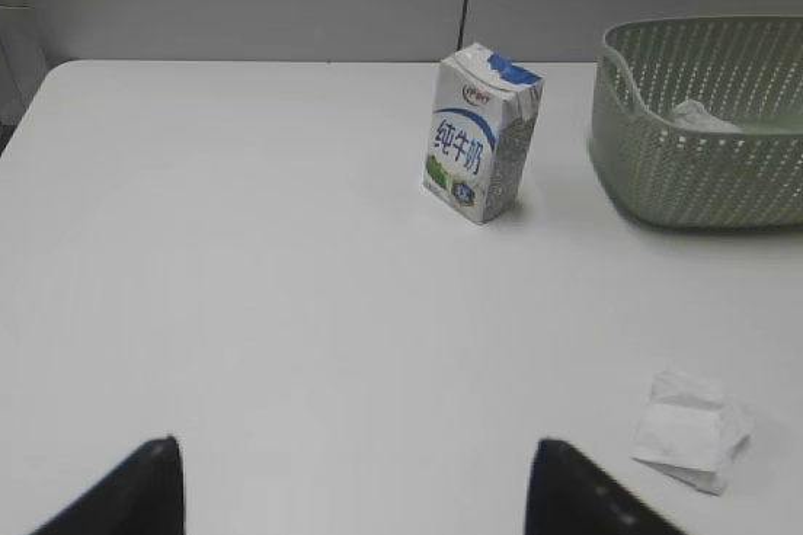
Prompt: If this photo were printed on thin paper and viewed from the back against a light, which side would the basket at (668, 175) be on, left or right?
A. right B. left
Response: B

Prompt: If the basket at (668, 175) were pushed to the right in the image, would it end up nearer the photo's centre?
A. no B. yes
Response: A

